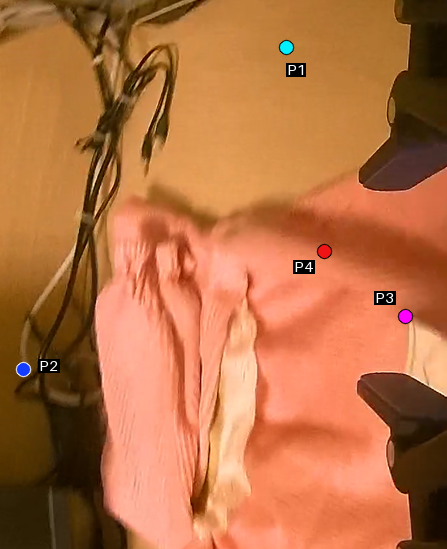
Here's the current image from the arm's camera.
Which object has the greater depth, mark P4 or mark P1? mark P1
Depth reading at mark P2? 48.7 centimetres
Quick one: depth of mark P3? 19.3 centimetres
